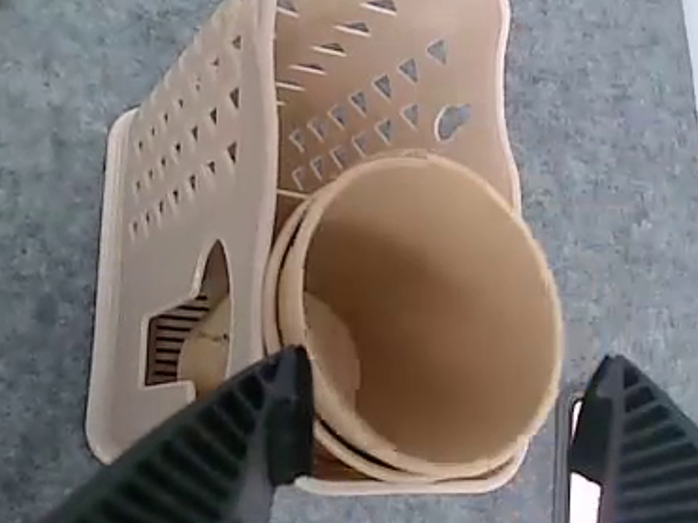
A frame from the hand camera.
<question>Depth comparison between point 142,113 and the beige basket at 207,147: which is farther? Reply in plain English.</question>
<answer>Point 142,113 is the farther one.</answer>
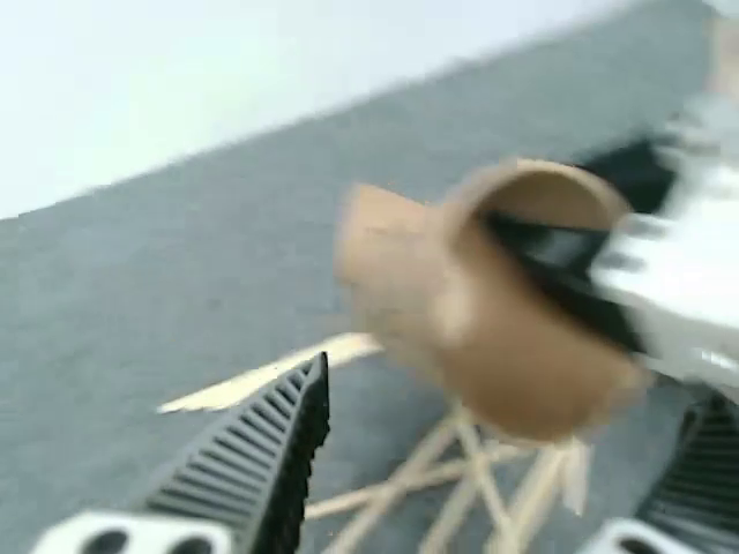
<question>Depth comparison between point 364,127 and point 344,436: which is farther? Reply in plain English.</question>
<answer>Point 364,127 is the farther one.</answer>
